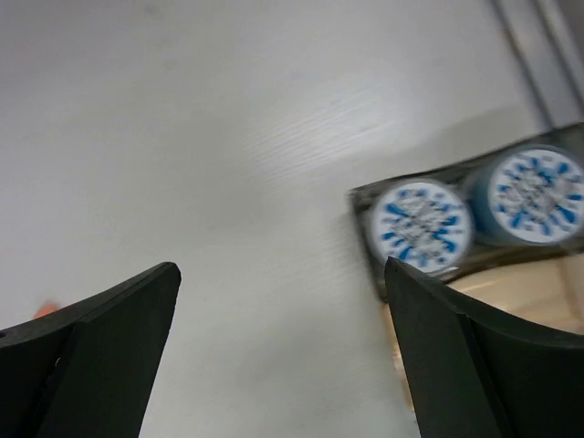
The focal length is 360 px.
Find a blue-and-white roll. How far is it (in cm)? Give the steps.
Location: (527, 195)
Edges: (527, 145), (527, 244)
Apparent span = 244 - 145 = 99 px
Physical span ≈ 6.0 cm
Depth = focal length × physical span / apparent span = 360 × 6.0 / 99 = 21.8 cm
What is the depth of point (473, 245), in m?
0.25
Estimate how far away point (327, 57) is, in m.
0.31
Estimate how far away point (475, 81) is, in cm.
29.4
